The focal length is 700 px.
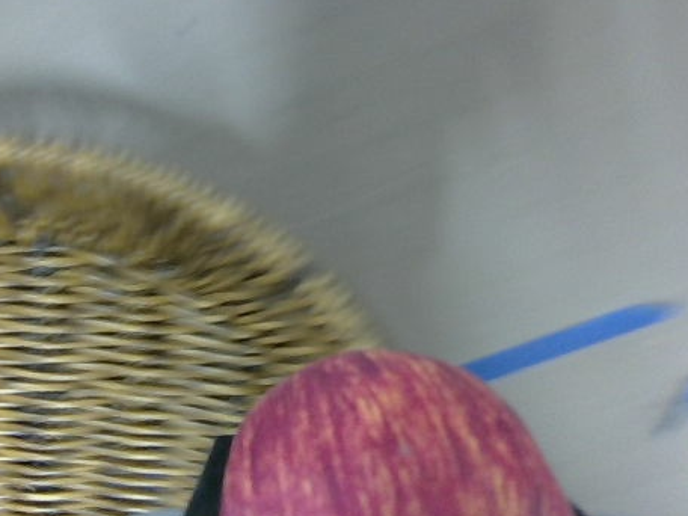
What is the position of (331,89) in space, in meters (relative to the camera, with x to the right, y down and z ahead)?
(-0.004, -0.057, 0.238)

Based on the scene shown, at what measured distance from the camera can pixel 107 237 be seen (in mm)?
226

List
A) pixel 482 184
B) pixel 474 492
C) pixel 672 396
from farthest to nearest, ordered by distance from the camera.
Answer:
pixel 672 396 → pixel 482 184 → pixel 474 492

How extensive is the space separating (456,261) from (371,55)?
0.080m

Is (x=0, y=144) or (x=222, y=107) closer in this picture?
(x=0, y=144)

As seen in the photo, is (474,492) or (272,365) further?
(272,365)

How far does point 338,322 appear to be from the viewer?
9.57 inches

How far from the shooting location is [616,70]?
24.7cm

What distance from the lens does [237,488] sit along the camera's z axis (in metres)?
0.118

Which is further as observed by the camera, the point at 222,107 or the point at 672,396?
the point at 672,396

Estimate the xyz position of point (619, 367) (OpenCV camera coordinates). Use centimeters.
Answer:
(10.5, 4.2, 27.8)

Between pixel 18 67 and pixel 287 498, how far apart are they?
18.3 cm

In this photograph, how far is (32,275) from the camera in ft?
0.755

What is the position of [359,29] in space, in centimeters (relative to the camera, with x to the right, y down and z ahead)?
(0.5, -7.6, 23.4)

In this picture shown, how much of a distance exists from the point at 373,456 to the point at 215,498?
0.034 metres

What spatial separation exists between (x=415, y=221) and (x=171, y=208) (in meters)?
0.087

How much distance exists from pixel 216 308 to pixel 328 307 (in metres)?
0.039

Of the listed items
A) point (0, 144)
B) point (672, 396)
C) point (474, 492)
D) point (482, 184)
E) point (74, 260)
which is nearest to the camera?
point (474, 492)

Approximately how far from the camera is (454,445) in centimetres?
11.4

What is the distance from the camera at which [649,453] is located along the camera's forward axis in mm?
290

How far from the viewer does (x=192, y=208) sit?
0.727 ft

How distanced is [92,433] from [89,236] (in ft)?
0.244

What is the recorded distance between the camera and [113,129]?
233 mm
